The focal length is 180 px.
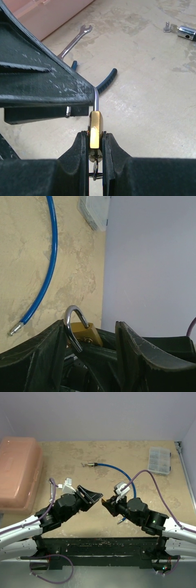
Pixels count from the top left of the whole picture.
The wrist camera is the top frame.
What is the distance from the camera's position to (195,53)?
41.6 centimetres

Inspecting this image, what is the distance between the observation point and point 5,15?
0.12 metres

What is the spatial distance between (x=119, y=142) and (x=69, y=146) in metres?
0.10

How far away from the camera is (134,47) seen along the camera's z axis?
45.9 centimetres

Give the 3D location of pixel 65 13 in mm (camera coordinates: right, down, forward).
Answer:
(-96, -252, 529)

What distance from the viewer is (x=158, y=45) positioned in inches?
17.69

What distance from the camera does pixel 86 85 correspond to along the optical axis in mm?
125

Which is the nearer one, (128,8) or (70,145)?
(70,145)

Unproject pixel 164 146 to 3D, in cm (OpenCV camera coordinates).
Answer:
(12.4, 9.0, 32.5)

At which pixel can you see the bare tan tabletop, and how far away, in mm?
(176, 114), 351 mm

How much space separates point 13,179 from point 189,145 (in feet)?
1.14

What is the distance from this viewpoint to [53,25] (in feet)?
1.73

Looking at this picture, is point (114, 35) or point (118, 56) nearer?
point (118, 56)

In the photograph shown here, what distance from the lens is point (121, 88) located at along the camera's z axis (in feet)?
1.33

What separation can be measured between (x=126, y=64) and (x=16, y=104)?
360 mm

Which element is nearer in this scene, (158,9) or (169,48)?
(169,48)

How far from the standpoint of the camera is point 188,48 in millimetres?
427

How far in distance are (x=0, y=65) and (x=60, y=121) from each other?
0.959 feet

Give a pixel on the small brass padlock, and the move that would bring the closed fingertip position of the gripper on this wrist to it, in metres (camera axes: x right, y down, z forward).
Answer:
(95, 123), offset (-0.001, -0.009, -0.014)

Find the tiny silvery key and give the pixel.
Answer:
[95, 168]
